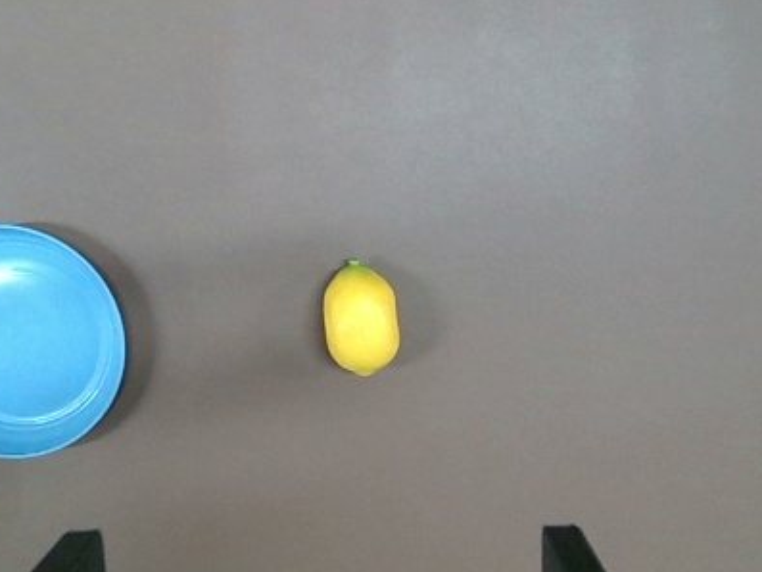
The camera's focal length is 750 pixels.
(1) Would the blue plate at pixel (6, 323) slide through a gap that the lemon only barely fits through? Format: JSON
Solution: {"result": "no"}
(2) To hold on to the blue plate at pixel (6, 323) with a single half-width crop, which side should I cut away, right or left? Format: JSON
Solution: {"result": "right"}
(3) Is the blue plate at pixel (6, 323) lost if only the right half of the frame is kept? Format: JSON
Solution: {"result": "yes"}
